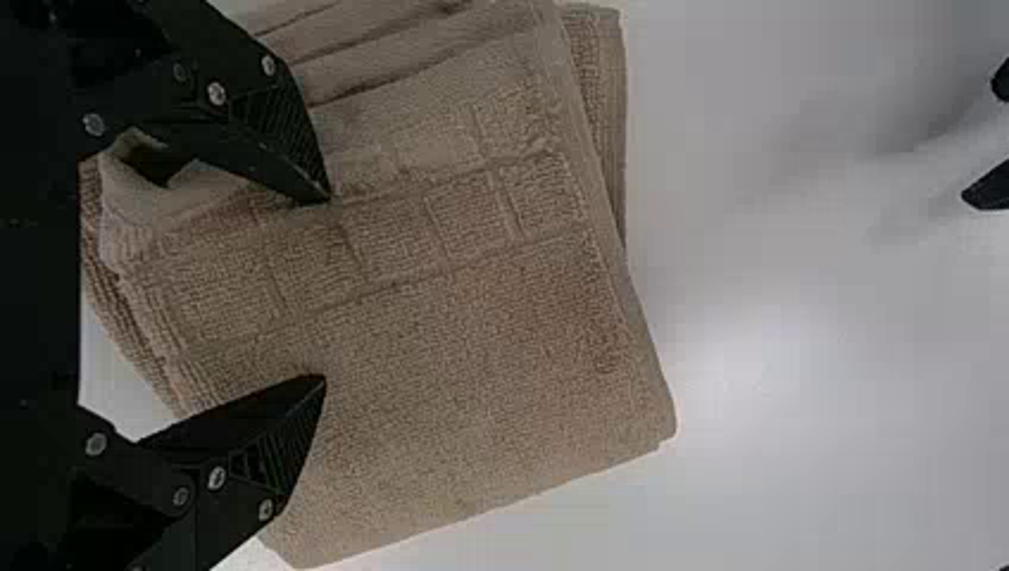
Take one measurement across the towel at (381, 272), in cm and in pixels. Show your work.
Physical size ~ 20.2 cm
Opposite edges: (99, 313), (620, 238)
Size in the image = sqrt((620 - 99)**2 + (313 - 238)**2) = 526 px
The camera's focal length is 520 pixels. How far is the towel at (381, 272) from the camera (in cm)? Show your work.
Depth = focal length * physical size / size in the image = 520 * 20.2 / 526 = 20.0 cm
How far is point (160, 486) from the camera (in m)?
0.114
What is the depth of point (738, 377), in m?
0.285
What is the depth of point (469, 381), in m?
0.212
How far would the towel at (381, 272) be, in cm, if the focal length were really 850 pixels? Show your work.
Depth = focal length * physical size / size in the image = 850 * 20.2 / 526 = 32.6 cm
